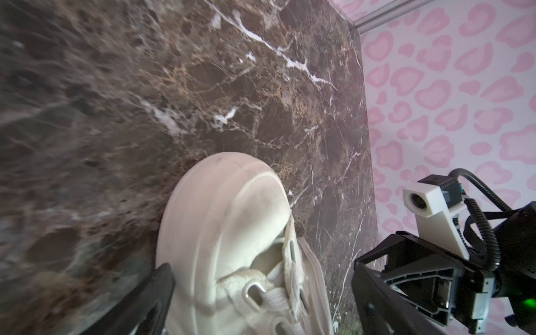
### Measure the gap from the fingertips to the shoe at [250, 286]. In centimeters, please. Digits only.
1.2

